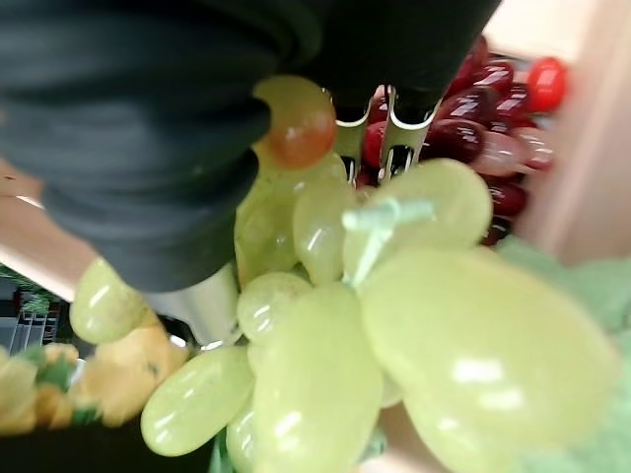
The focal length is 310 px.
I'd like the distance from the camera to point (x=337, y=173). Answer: Approximately 11 centimeters.
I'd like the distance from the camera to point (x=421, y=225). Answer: Approximately 8 centimeters.
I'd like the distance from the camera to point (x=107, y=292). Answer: Approximately 10 centimeters.
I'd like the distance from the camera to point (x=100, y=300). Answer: Approximately 10 centimeters.
